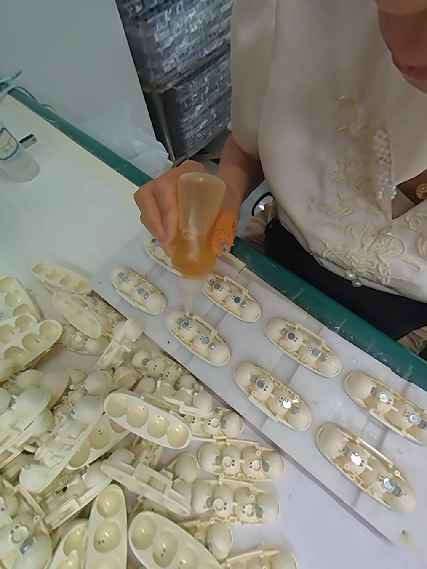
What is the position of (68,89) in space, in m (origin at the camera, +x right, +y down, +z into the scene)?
(-0.419, -0.564, 0.712)

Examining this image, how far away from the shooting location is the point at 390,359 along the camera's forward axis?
21.8cm

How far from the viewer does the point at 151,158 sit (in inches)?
19.87

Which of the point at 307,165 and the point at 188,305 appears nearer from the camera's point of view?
the point at 188,305

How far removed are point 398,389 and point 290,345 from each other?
8.9 centimetres

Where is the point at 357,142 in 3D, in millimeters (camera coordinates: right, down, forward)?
(113, -112, 194)

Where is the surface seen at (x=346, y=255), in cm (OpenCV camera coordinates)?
(12.9, -2.8, 23.9)

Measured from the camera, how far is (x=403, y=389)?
19.1cm

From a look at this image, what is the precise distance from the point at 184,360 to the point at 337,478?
0.447 ft

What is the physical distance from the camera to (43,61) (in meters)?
0.577

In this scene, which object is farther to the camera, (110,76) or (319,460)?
(110,76)

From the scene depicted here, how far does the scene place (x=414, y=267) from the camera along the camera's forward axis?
0.219 m

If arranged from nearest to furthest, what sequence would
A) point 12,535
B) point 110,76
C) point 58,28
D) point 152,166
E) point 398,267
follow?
point 12,535 < point 398,267 < point 152,166 < point 58,28 < point 110,76

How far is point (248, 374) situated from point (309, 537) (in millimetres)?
118

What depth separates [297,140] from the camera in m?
0.225

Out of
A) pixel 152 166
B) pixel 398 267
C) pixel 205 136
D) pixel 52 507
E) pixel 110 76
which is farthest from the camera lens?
pixel 205 136

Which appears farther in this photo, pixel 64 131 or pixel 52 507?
pixel 64 131

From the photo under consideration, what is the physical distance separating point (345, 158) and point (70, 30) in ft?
2.676

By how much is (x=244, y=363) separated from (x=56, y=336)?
16.5cm

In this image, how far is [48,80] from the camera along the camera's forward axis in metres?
0.635

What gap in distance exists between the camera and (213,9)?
0.929 meters

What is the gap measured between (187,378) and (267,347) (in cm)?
7.3

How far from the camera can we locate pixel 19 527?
0.138m
